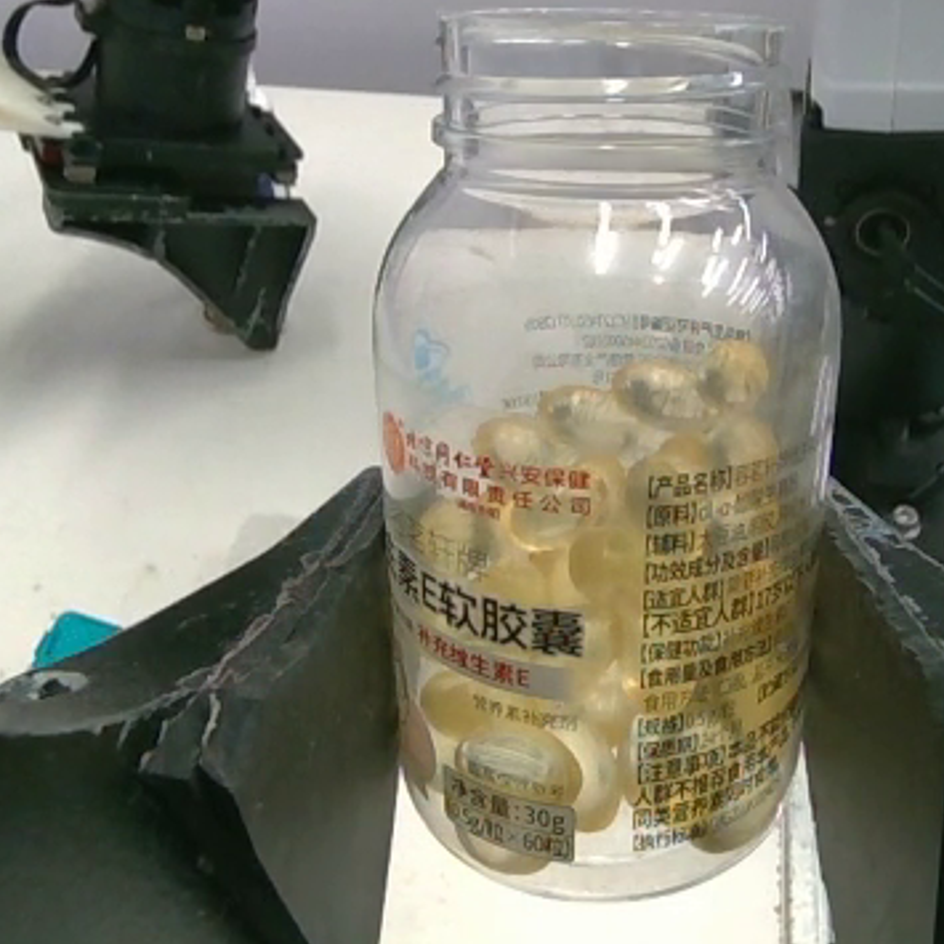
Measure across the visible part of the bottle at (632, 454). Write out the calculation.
Physical size ~ 4.6 cm
Endpoints: (384, 454), (828, 454)
Size in the image = 828 - 384 = 444 px
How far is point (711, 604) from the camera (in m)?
0.10
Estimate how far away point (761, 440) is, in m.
0.10
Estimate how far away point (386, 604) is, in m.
0.12
